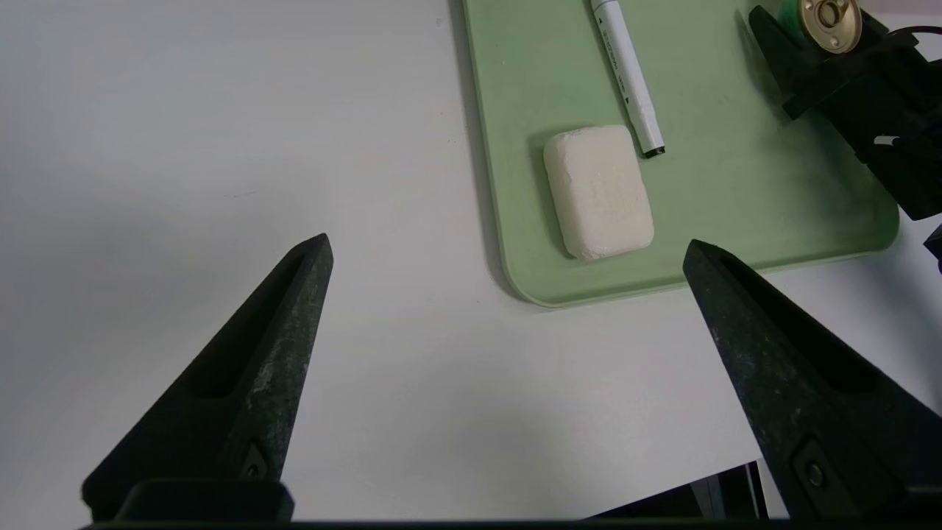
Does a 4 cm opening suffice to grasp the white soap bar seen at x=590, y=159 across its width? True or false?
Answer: false
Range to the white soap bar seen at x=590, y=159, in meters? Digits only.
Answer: 0.31
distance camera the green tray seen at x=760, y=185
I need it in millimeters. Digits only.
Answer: 385
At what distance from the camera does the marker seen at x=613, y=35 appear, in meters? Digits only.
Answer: 0.34
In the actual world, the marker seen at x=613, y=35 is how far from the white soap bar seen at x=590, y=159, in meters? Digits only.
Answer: 0.11
